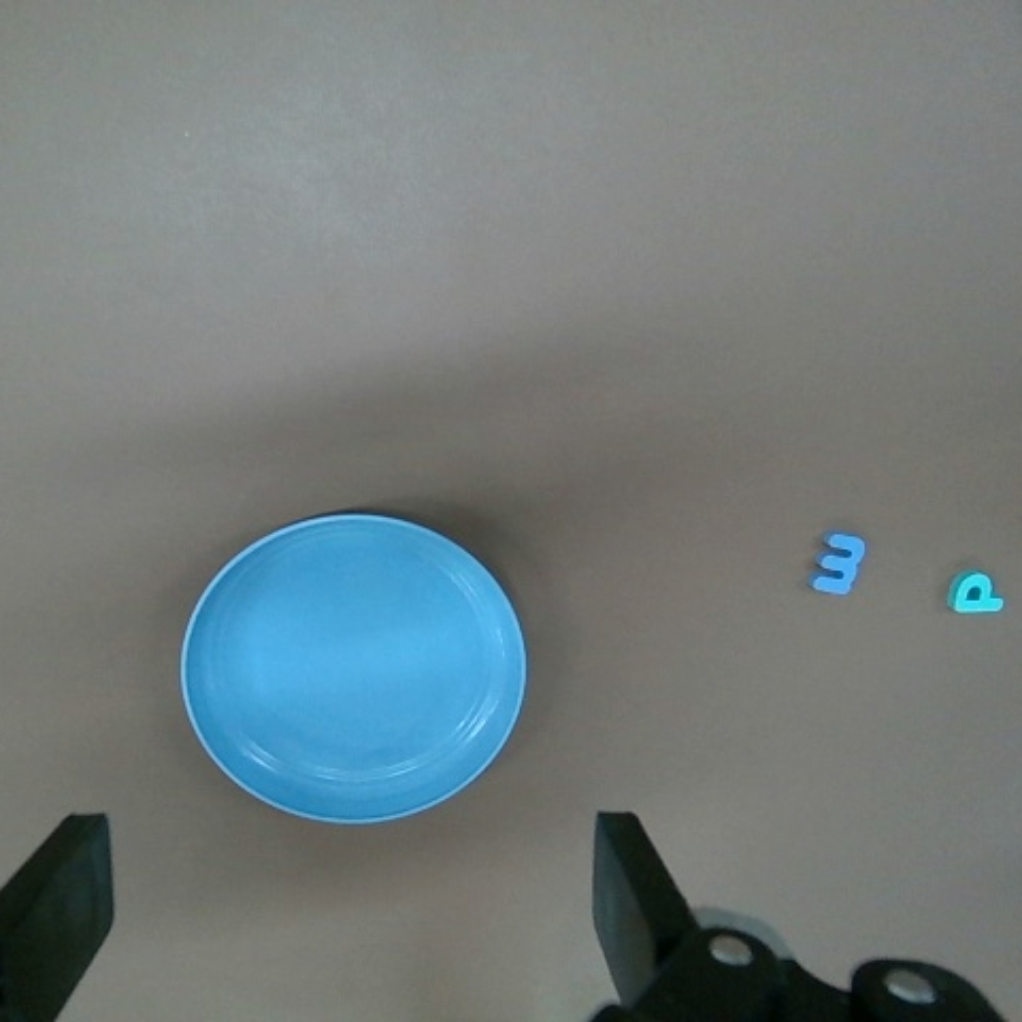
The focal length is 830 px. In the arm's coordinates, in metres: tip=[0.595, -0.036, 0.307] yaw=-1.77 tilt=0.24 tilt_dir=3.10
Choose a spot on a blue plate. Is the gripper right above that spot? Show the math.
Blue plate: pixel (354, 665)
Going straight down, the gripper lands at: (365, 452)
Gap right in the image ≈ -0.011 m
Gap up in the image ≈ -0.127 m
Image right, in the arm's axes = (cos(yaw), sin(yaw)) = (cos(-1.77), sin(-1.77)) = (-0.198, -0.980)
Image up, in the arm's axes = (-sin(yaw), cos(yaw)) = (0.980, -0.198)
Move = gap right × image right + gap up × image up = -0.011 × (-0.198, -0.980) + (-0.127) × (0.980, -0.198) = (-0.122, 0.036) m
Goal = tip + move = (0.595, -0.036) + (-0.122, 0.036) = (0.473, 0.000) m
Distance to move = √((-0.122)² + 0.036²) = 0.127 m
Lined up (within 0.02 m)? 0.127 ≥ 0.02, so no
